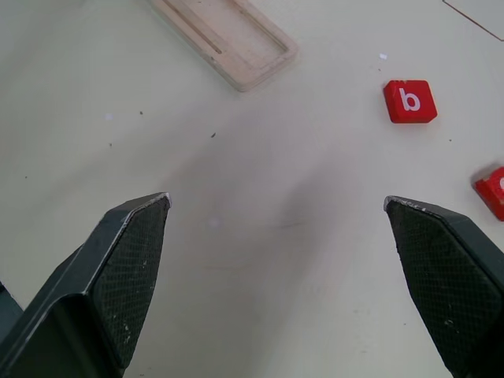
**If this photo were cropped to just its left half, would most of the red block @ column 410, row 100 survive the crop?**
no

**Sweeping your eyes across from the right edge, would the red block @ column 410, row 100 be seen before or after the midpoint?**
before

